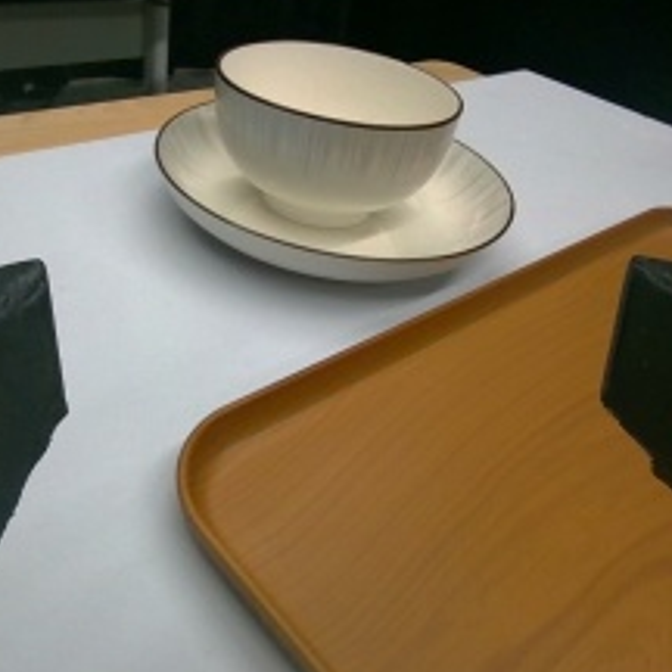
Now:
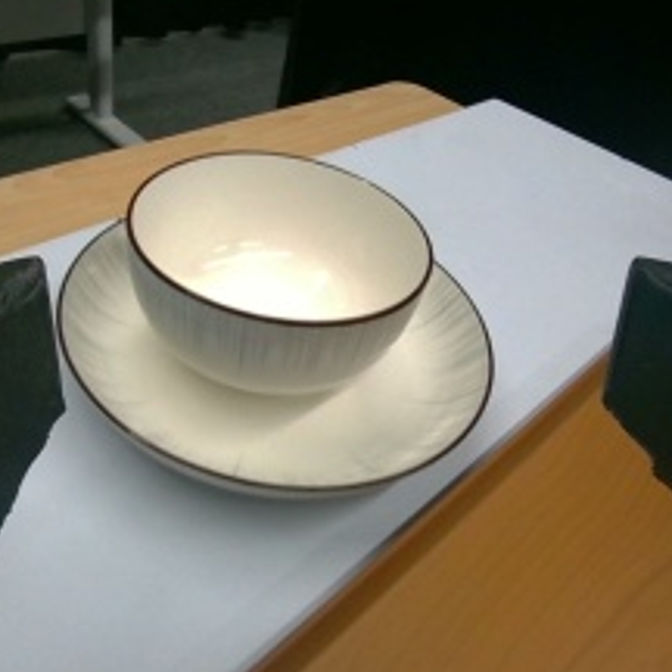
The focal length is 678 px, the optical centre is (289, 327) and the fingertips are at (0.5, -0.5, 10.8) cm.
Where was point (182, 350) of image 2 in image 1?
[257, 174]
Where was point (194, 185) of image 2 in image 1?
[271, 57]
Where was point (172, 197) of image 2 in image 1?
[250, 66]
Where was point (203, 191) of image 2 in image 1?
[274, 66]
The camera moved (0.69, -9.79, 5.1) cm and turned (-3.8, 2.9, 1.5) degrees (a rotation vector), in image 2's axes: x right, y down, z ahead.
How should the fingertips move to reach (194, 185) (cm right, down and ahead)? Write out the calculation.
Same point in image 1: (271, 57)
Lens distortion: small
Without the rotation = (271, 57) rotated by (3.8, -2.9, -1.5) degrees = (228, 4)
Parallax in y = 4 - 185 = -181 px
Pixels from centre = 4 - 327 = -323 px
Depth = (focal length * move down - pixels from centre * move ahead) / parallax = (678 * (-9.79) - (-323) * 5.1) / (-181) = (-6637.62 - (-1647.3)) / (-181) = -4990.32 / (-181) = 27.6 cm
Right of the camera = (x - centre x) * depth / focal length = (194 - 289) * 27.6 / 678 = -3.9 cm
Down from the camera = (y - centre y) * depth / focal length = (185 - 327) * 27.6 / 678 = -5.8 cm
Offset = (right, down, depth) - fingertips = (-3.9, -5.8, 27.6) - (0.5, -0.5, 10.8) = (-4.4, -5.3, 16.8) cm
Between the fingers? no
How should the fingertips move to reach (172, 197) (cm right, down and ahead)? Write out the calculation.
Same point in image 1: (250, 66)
Lens distortion: small
Without the rotation = (250, 66) rotated by (3.8, -2.9, -1.5) degrees = (206, 13)
Parallax in y = 13 - 197 = -184 px
Pixels from centre = 13 - 327 = -314 px
Depth = (focal length * move down - pixels from centre * move ahead) / parallax = (678 * (-9.79) - (-314) * 5.1) / (-184) = (-6637.62 - (-1601.4)) / (-184) = -5036.22 / (-184) = 27.4 cm
Right of the camera = (x - centre x) * depth / focal length = (172 - 289) * 27.4 / 678 = -4.7 cm
Down from the camera = (y - centre y) * depth / focal length = (197 - 327) * 27.4 / 678 = -5.3 cm
Offset = (right, down, depth) - fingertips = (-4.7, -5.3, 27.4) - (0.5, -0.5, 10.8) = (-5.2, -4.8, 16.6) cm
Between the fingers? no
